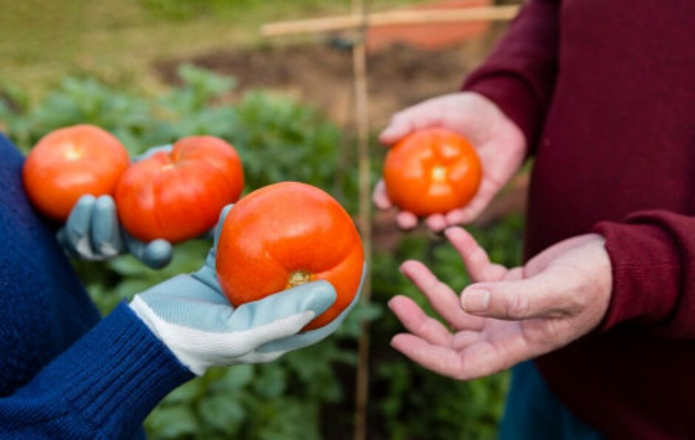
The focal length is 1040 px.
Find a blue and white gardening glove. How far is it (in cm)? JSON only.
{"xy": [228, 324], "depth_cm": 70.8}
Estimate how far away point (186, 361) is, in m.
0.715
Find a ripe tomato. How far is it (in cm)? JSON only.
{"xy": [289, 247], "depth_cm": 74.5}
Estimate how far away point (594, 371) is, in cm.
85.1
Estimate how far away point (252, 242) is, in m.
0.741
